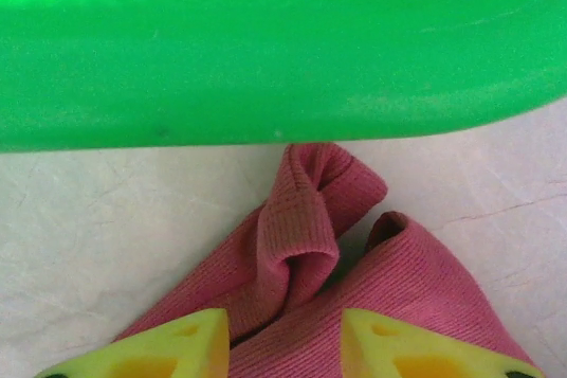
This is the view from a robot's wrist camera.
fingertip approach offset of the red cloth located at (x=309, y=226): 3.5cm
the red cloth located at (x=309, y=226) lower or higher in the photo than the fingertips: higher
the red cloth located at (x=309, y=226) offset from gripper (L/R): 0.7cm to the right
